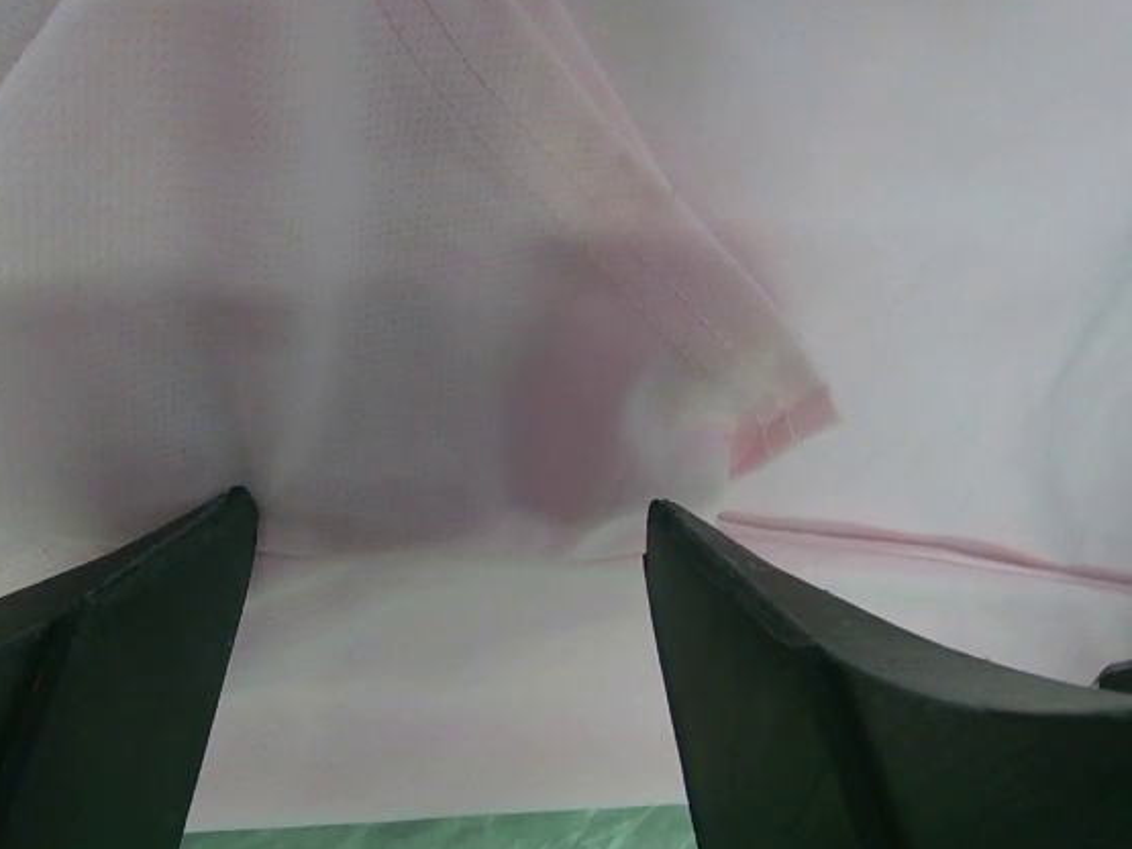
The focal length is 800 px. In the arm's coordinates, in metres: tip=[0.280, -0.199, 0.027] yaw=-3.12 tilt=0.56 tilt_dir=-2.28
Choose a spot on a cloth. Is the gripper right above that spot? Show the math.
Cloth: at (464, 239)
Spot straight below the gripper: (420, 476)
Offset right in the image ≈ 0.010 m
Offset up in the image ≈ 0.048 m
Image right, in the arm's axes = (cos(yaw), sin(yaw)) = (cos(-3.12), sin(-3.12)) = (-1.000, -0.022)
Image up, in the arm's axes = (-sin(yaw), cos(yaw)) = (0.022, -1.000)
Move = offset right * image right + offset up * image up = 0.010 * (-1.000, -0.022) + 0.048 * (0.022, -1.000) = (-0.009, -0.048) m
Goal = tip + move = (0.280, -0.199) + (-0.009, -0.048) = (0.271, -0.247) m
Length of the move = sqrt((-0.009)^2 + (-0.048)^2) = 0.049 m
Lined up (within 0.02 m)? 0.049 >= 0.02, so no
